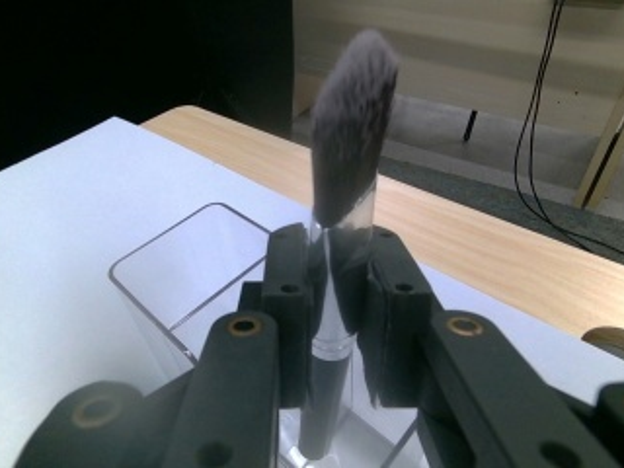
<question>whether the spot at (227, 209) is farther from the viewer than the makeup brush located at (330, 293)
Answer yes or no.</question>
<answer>Yes.</answer>
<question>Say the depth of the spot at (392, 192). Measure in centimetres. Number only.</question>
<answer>39.9</answer>
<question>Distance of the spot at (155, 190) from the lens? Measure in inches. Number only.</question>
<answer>15.0</answer>
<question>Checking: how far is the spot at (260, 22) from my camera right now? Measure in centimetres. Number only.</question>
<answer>111.8</answer>
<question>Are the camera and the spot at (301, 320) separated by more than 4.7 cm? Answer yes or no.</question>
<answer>Yes.</answer>
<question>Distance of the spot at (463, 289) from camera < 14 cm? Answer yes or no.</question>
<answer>No.</answer>
